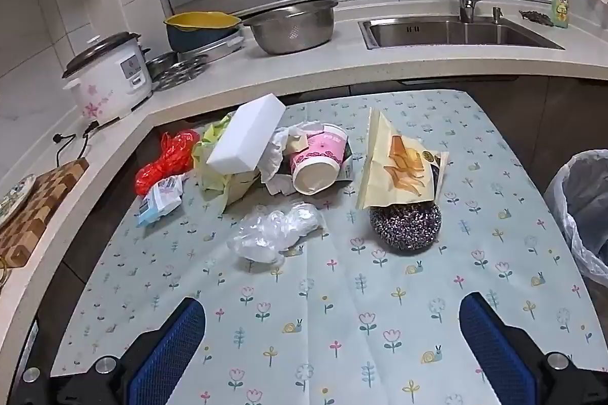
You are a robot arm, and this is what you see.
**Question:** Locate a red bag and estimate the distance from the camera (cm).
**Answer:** [166, 160], 52.5 cm

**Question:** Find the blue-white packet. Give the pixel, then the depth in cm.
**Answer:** [158, 201], 43.7 cm

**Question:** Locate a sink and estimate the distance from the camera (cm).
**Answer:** [456, 33], 94.1 cm

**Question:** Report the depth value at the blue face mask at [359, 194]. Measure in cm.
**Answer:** No blue face mask visible

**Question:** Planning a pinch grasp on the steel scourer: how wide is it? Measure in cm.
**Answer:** Roughly 7.3 cm

